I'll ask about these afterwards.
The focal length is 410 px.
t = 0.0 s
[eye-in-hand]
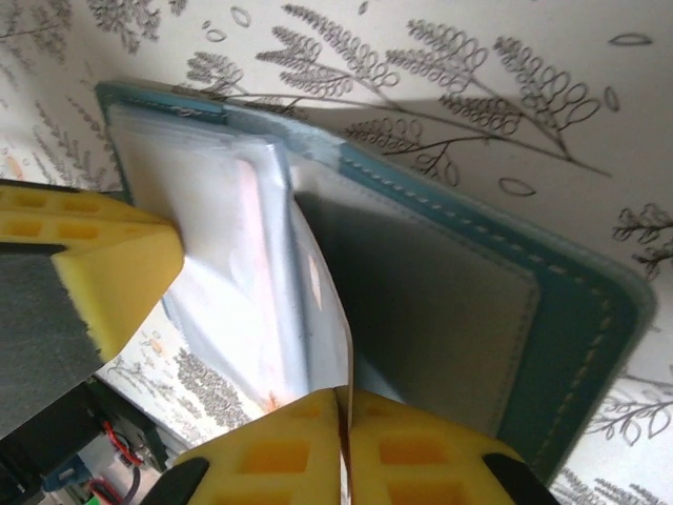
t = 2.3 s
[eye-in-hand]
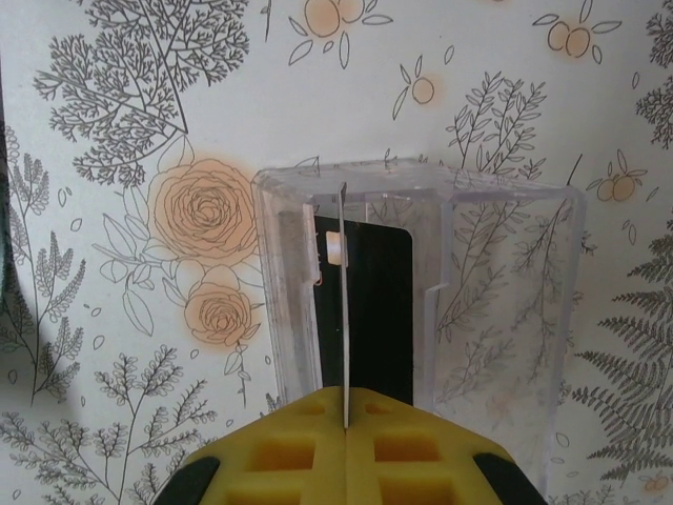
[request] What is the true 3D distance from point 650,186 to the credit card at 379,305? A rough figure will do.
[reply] around 14 cm
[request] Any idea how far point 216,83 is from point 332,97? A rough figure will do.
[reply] around 4 cm
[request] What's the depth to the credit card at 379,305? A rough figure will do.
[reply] around 11 cm
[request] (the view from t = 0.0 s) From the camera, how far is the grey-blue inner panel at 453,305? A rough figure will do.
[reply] around 9 cm
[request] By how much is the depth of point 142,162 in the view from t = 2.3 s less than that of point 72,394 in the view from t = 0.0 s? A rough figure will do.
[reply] 21 cm
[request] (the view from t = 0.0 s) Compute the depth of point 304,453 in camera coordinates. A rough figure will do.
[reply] around 7 cm
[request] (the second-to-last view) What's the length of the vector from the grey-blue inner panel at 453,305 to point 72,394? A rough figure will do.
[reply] around 38 cm
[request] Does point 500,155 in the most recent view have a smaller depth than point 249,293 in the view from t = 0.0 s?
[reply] no
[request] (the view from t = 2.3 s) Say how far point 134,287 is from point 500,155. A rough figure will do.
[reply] around 15 cm
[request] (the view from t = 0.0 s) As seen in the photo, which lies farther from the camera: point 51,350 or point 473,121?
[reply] point 51,350
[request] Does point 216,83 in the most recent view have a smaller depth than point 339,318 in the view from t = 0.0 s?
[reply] no
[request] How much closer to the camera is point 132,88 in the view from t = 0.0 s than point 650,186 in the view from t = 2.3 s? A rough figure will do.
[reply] 4 cm
